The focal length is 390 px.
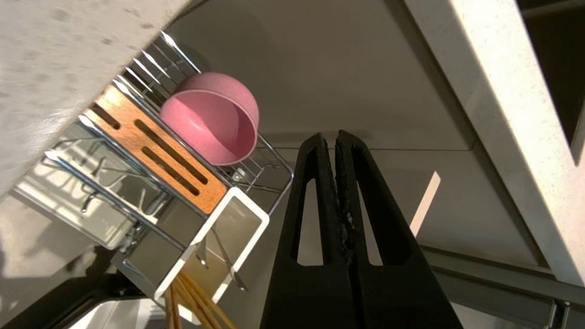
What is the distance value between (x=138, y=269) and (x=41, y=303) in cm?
52.9

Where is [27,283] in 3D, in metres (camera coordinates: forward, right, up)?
(0.870, -0.591, -0.265)

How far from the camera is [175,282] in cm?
48.2

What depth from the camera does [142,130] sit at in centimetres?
42.9

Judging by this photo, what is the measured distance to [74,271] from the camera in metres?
0.921

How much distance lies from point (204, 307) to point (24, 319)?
65.3 centimetres

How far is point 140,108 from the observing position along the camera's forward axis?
16.55 inches

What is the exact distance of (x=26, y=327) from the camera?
86.8 centimetres

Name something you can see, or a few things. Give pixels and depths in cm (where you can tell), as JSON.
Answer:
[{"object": "pink bowl", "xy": [211, 119], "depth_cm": 48.7}, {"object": "pull-out dish rack", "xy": [170, 184]}]

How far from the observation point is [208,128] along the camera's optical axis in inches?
19.46

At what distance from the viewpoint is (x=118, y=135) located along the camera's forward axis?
0.412 m

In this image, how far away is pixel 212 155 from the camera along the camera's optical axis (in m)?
0.486

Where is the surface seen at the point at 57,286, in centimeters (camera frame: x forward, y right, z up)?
(90.2, -54.4, -28.2)

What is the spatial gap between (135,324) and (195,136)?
0.455 m
